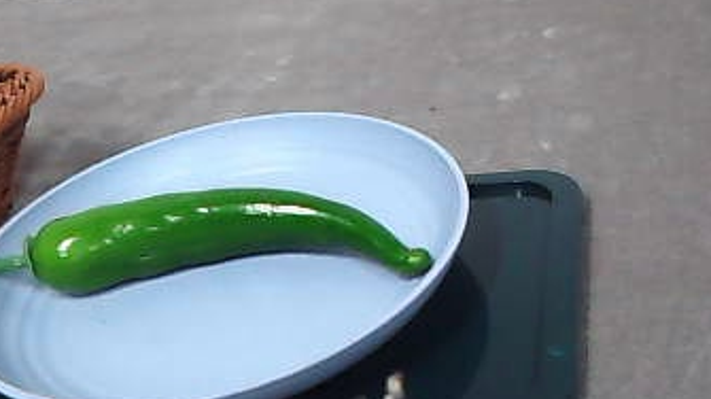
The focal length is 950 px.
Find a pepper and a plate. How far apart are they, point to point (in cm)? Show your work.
Pepper: at (102, 247), depth: about 38.1 cm
Plate: at (221, 338), depth: about 36.0 cm
Gap across the image: about 6.1 cm
Depth gap = 38.1 - 36.0 = 2.1 cm
Total distance = sqrt(gap across the image^2 + depth gap^2) = sqrt(6.1^2 + 2.1^2) = 6.5 cm
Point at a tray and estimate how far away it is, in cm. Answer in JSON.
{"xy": [491, 357], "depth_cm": 32.8}
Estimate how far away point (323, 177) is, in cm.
42.4
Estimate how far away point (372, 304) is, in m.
0.358
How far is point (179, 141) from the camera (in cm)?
45.1
